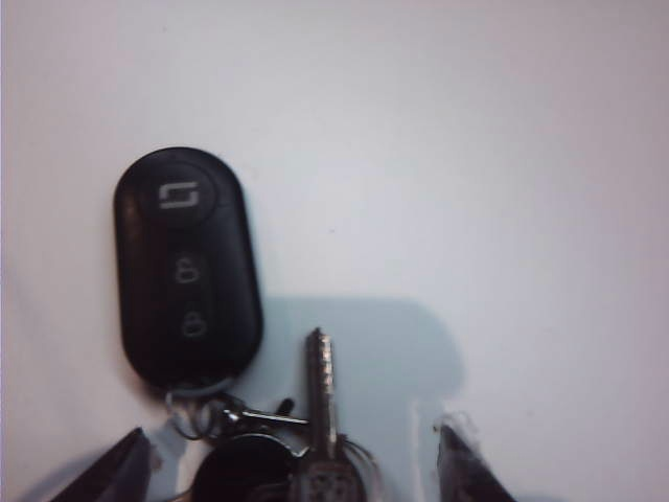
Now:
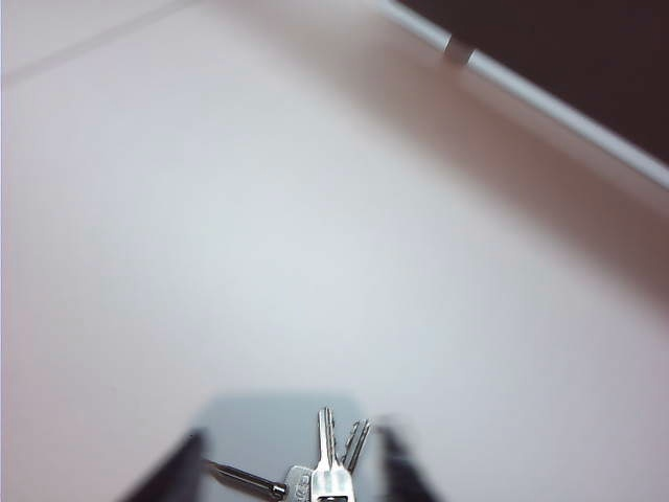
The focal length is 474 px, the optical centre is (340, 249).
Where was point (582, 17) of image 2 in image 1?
out of view
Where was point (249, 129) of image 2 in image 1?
out of view
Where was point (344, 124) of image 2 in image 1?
out of view
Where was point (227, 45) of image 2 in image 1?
out of view
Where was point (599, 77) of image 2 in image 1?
out of view
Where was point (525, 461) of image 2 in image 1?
out of view
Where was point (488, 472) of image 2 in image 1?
out of view
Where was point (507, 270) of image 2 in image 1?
out of view
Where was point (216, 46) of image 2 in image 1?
out of view
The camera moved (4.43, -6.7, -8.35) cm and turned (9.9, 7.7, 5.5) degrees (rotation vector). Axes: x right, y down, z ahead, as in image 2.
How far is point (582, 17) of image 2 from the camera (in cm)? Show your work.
In image 1: out of view, so can't triangulate
Depth ≈ 34.5 cm
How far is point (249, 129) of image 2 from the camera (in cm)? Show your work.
In image 1: out of view, so can't triangulate
Depth ≈ 34.0 cm
